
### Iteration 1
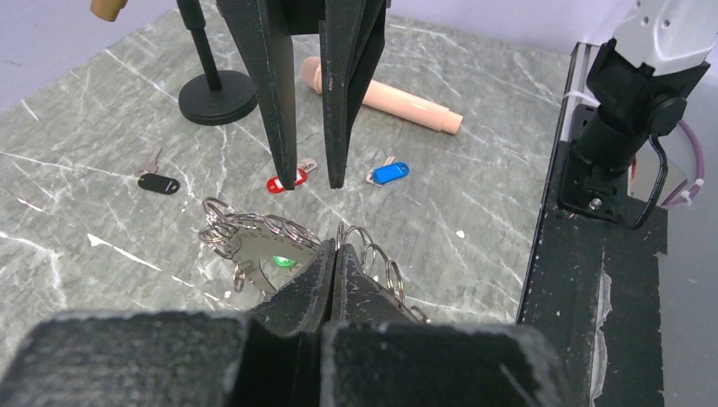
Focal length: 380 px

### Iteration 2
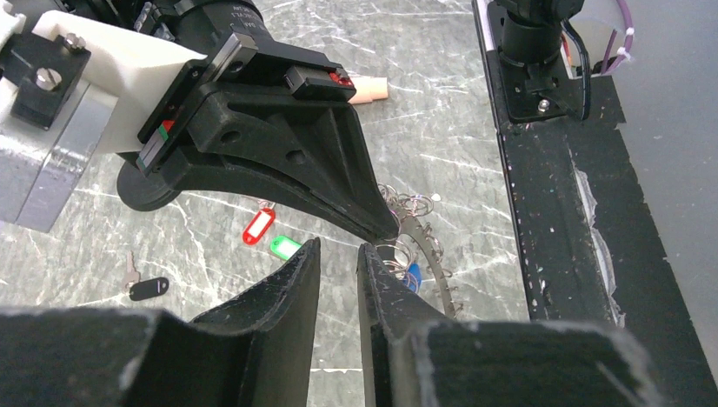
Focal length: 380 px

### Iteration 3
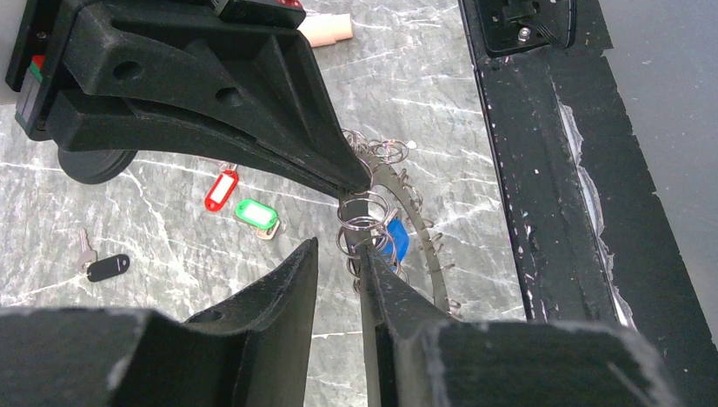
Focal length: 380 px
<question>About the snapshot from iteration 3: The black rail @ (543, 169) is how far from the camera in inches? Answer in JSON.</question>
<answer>{"answer_in": 13.3}</answer>
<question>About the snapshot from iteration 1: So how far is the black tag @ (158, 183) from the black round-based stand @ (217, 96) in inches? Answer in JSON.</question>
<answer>{"answer_in": 6.0}</answer>
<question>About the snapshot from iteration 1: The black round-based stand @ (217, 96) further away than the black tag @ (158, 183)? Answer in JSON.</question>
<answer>{"answer": true}</answer>
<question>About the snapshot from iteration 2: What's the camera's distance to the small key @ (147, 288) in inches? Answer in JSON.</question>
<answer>{"answer_in": 17.2}</answer>
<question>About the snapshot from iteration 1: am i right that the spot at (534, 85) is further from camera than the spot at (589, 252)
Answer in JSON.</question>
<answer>{"answer": true}</answer>
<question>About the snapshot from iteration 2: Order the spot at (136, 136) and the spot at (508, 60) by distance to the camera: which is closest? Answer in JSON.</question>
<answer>{"answer": "spot at (136, 136)"}</answer>
